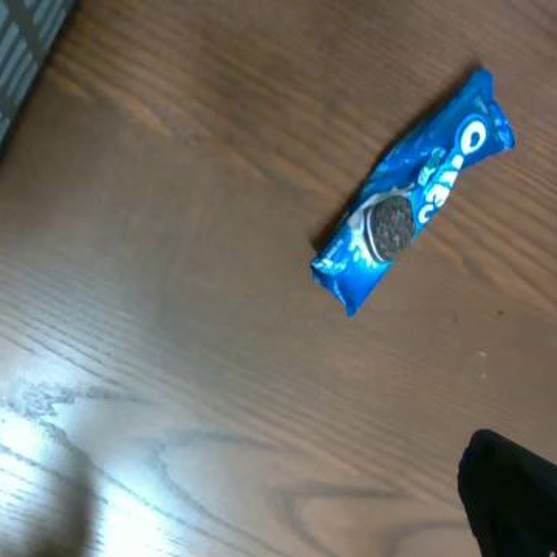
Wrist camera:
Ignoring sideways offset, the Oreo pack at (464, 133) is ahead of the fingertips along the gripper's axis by 10.9 inches.
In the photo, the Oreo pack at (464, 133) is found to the right of the gripper.
